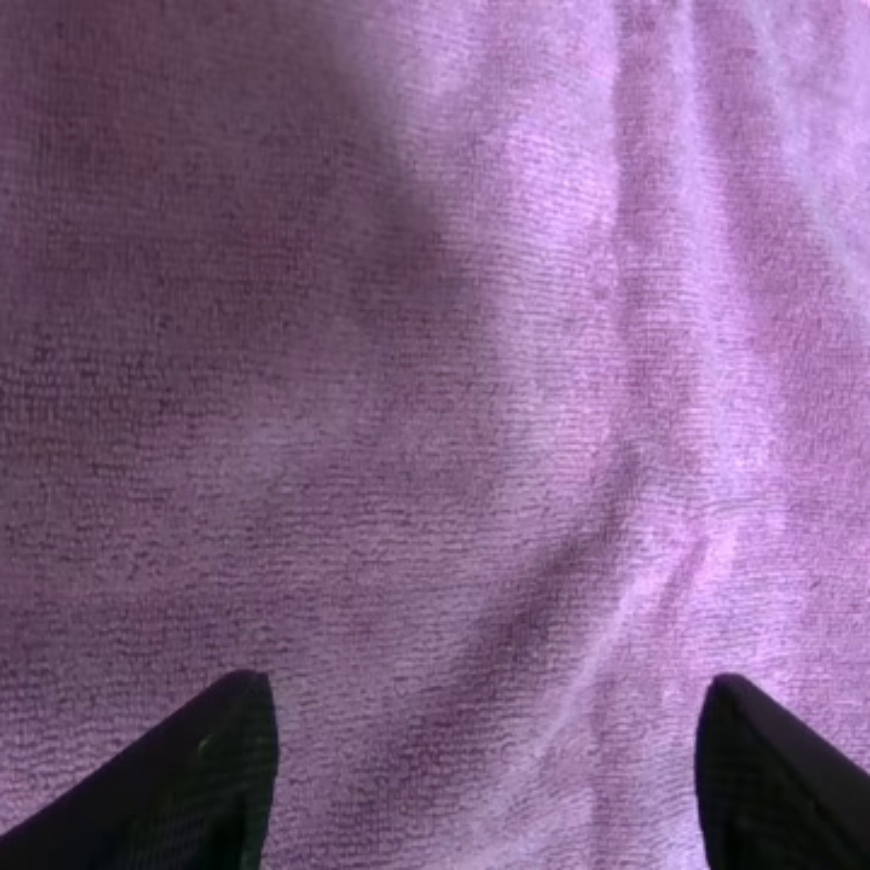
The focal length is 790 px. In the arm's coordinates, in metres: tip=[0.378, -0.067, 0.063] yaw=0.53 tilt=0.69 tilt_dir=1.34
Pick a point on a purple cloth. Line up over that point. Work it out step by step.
Purple cloth: at (390, 312)
Spot straight below the gripper: (294, 607)
Offset right in the picture: about 0.019 m
Offset up in the picture: about 0.061 m
Picture right, in the arm's axes = (cos(yaw), sin(yaw)) = (cos(0.53), sin(0.53)) = (0.863, 0.506)
Picture up, in the arm's axes = (-sin(yaw), cos(yaw)) = (-0.506, 0.863)
Move = offset right * picture right + offset up * picture up = 0.019 * (0.863, 0.506) + 0.061 * (-0.506, 0.863) = (-0.014, 0.062) m
Goal = tip + move = (0.378, -0.067) + (-0.014, 0.062) = (0.364, -0.005) m
Length of the move = sqrt((-0.014)^2 + 0.062^2) = 0.064 m
Lined up before the move (within 0.02 m)? 0.064 >= 0.02, so no
